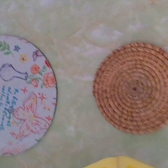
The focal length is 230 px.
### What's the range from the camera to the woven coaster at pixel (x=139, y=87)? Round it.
About 26 cm.

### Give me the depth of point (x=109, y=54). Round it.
About 28 cm.

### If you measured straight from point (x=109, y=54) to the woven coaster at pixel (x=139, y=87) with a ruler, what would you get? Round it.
About 6 cm.

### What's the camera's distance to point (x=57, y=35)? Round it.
About 31 cm.

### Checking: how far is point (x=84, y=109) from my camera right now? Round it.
About 29 cm.

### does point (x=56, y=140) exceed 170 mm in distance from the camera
Yes.

